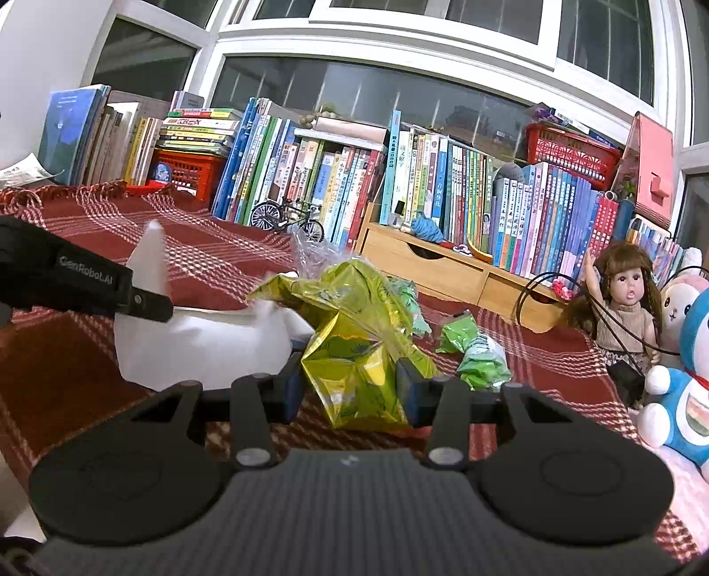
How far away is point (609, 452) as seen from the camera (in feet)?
0.150

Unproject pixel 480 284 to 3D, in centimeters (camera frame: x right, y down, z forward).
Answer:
(24.2, 0.2, 58.7)

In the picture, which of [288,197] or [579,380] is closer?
[579,380]

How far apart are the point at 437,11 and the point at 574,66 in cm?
38.5

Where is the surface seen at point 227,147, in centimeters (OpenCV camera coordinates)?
(-28.7, -31.3, 68.2)

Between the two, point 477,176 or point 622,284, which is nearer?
point 622,284

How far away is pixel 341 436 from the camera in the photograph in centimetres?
19.0

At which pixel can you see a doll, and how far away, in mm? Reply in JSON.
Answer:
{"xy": [625, 301], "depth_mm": 397}

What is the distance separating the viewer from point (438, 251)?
1.985 feet

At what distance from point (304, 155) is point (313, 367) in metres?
0.643

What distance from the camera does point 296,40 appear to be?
79.5 centimetres

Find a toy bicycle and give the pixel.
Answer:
(288, 219)

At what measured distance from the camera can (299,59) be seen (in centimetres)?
87.6

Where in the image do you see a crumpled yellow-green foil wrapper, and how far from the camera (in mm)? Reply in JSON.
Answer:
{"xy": [355, 350], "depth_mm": 135}

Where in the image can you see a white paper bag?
(200, 350)

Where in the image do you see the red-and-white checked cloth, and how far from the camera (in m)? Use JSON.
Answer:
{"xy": [213, 248], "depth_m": 0.468}

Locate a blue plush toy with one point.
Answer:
[683,399]

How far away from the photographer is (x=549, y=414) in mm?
68

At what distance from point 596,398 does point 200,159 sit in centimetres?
86.7

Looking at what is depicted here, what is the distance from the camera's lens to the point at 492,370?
0.830 ft

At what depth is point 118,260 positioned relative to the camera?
0.321 metres

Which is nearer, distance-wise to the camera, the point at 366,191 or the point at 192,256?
the point at 192,256

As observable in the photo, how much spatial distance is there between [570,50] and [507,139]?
0.395 metres
